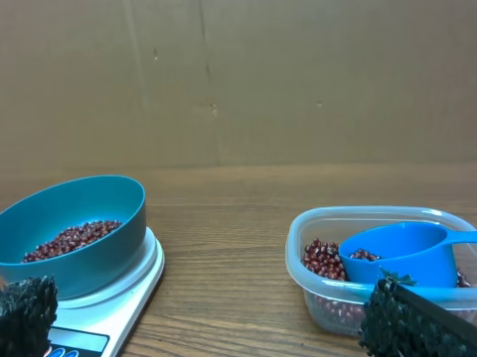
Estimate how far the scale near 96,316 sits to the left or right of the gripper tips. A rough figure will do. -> Left: 11cm
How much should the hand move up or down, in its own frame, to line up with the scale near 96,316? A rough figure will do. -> Down: 18cm
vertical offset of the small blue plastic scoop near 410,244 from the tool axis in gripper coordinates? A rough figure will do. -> Down: 11cm
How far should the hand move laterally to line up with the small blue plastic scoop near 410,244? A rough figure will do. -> Right: 18cm
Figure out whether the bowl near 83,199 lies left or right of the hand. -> Left
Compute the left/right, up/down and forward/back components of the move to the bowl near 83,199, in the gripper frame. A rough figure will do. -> Left: 17cm, down: 13cm and forward: 29cm
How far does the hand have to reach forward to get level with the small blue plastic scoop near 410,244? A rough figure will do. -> ~18cm
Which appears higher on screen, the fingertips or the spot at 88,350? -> The fingertips
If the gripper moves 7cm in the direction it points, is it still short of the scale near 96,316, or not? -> Yes
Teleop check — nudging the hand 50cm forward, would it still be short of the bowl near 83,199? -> No
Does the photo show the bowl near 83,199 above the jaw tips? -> Yes
